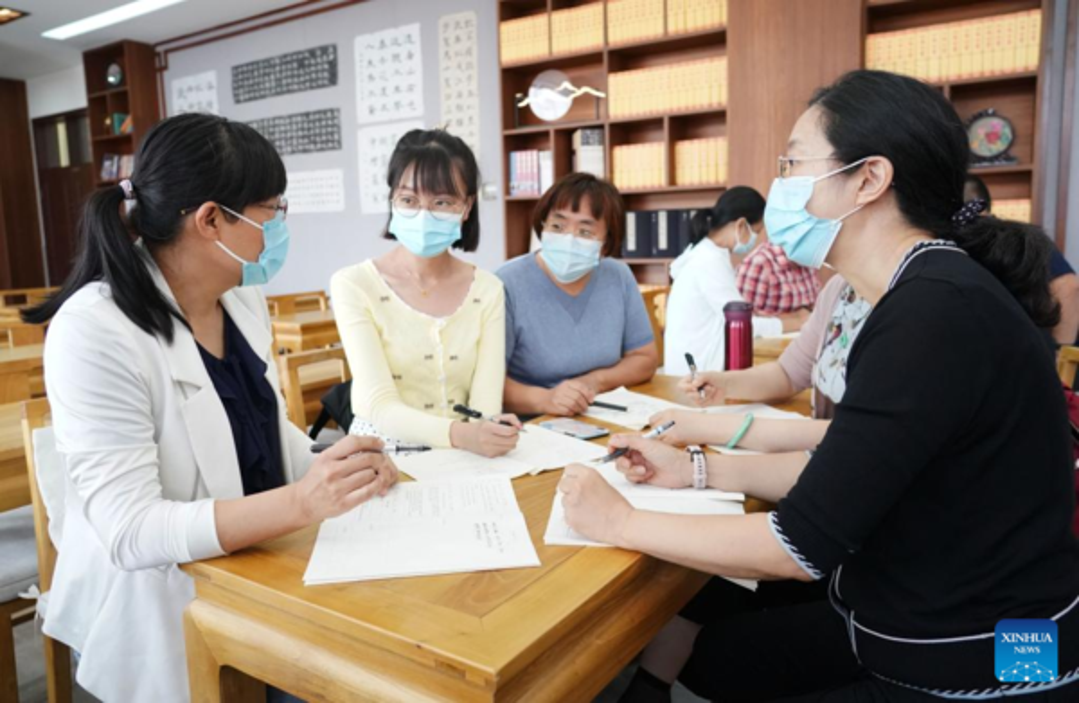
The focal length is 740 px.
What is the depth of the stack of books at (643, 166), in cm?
434.4
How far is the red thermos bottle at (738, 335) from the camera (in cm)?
205.1
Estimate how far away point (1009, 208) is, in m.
3.436
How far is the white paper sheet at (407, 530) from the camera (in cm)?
97.4
